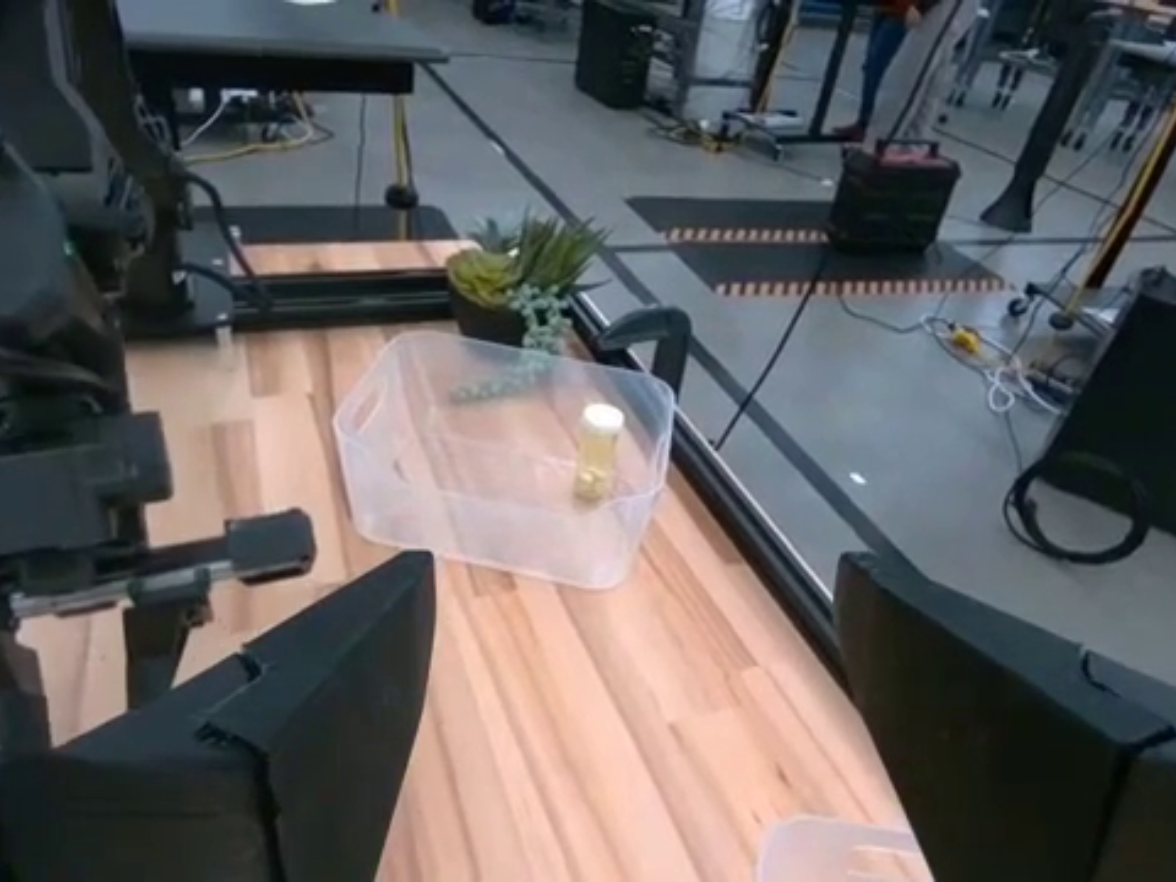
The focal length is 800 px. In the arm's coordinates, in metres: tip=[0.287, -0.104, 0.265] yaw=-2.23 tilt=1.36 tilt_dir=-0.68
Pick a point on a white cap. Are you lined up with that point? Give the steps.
White cap: pixel (601, 415)
Where the gripper would land if lowered straight down: below the image
Offset right in the image ≈ 0.033 m
Offset up in the image ≈ 0.374 m
Image right, in the arm's axes = (cos(yaw), sin(yaw)) = (cos(-2.23), sin(-2.23)) = (-0.612, -0.790)
Image up, in the arm's axes = (-sin(yaw), cos(yaw)) = (0.790, -0.612)
Move = offset right * image right + offset up * image up = 0.033 * (-0.612, -0.790) + 0.374 * (0.790, -0.612) = (0.275, -0.255) m
New position = tip + move = (0.287, -0.104) + (0.275, -0.255) = (0.562, -0.359) m
Length of the move = sqrt(0.275^2 + (-0.255)^2) = 0.375 m
Lined up (within 0.02 m)? 0.375 >= 0.02, so no
